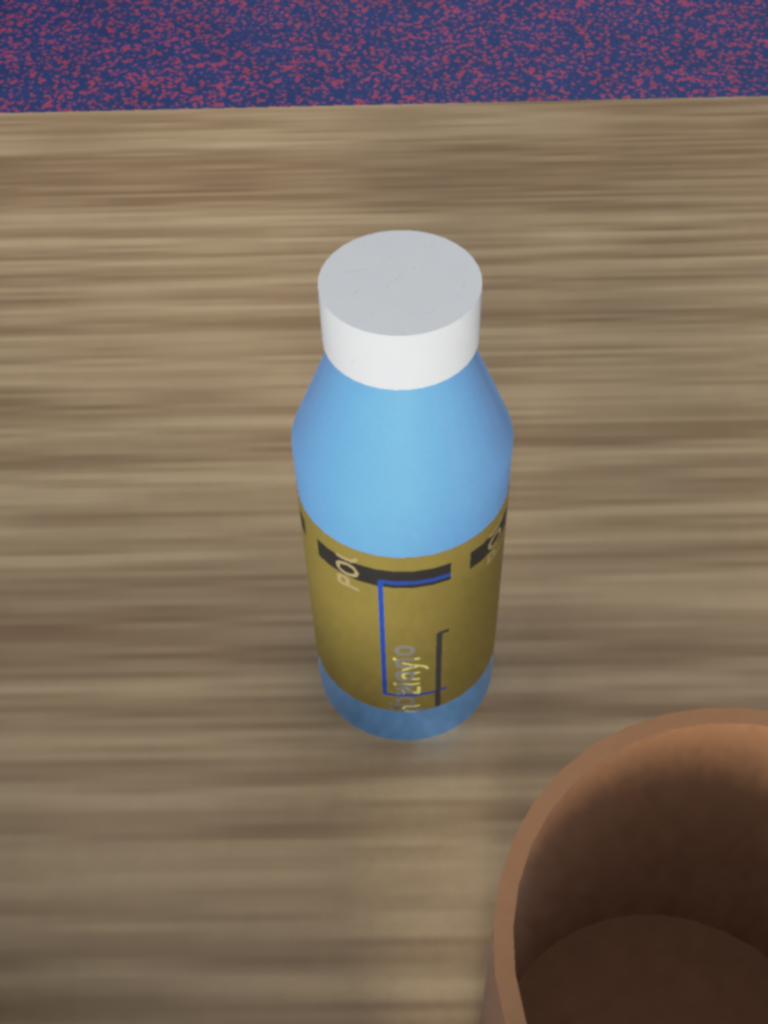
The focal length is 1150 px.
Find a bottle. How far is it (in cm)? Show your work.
Location: (403, 486)
Edge pixels: (298, 497), (509, 473)
Span in the image = √((509 - 298)² + (497 - 473)²) = 212 px
Actual span ≈ 4.4 cm
Distance = focal length · actual span / span in the image = 1150 · 4.4 / 212 = 23.9 cm
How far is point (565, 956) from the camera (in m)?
0.256
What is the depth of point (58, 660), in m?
0.314
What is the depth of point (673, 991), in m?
0.251
